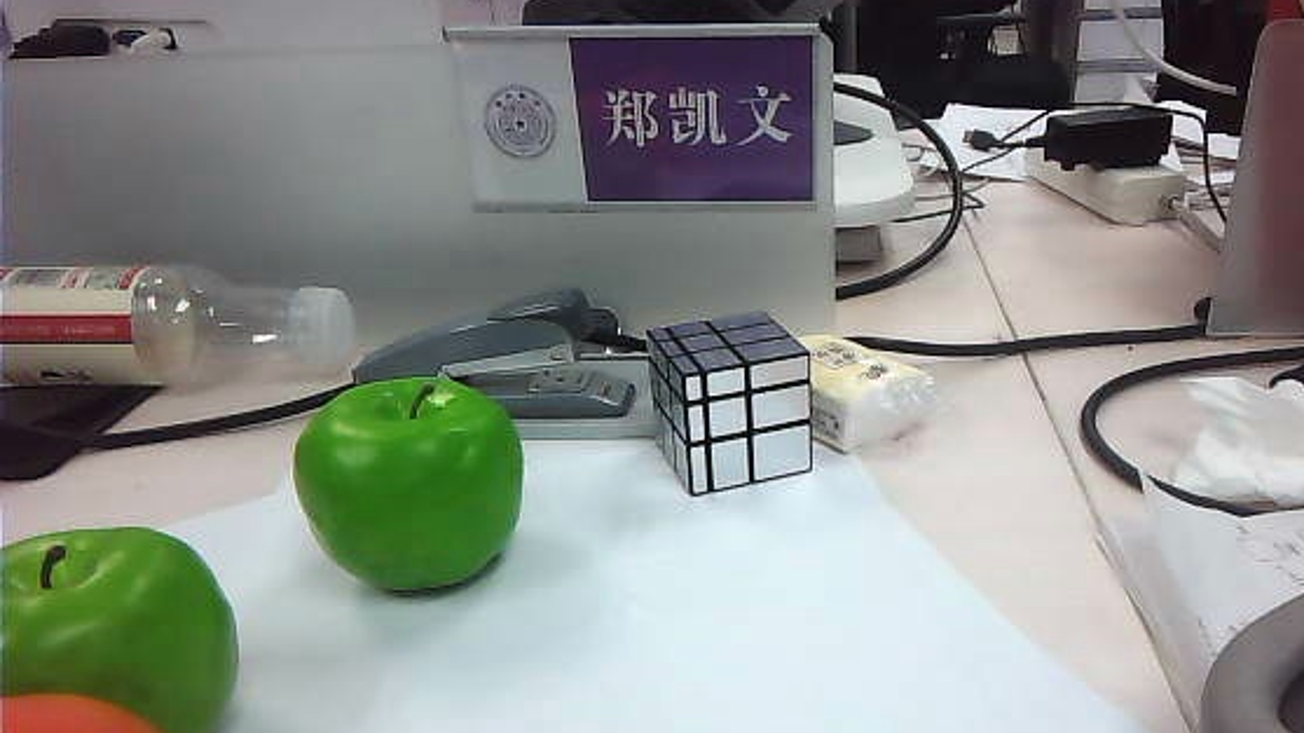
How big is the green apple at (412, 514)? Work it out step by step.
Actual size ≈ 7.7 cm
Opposite edges: (402, 381), (418, 589)
Size in the image = √((418 − 402)² + (589 − 381)²) = 209 px
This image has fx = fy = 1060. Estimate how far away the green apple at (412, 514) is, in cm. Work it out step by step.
Distance = focal length × actual size ÷ size in the image = 1060 × 7.7 ÷ 209 = 39.1 cm
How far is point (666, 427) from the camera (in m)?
0.478
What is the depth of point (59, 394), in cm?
55.7
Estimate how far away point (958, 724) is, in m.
0.332
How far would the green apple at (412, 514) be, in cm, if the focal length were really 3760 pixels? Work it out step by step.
Distance = focal length × actual size ÷ size in the image = 3760 × 7.7 ÷ 209 = 138.5 cm
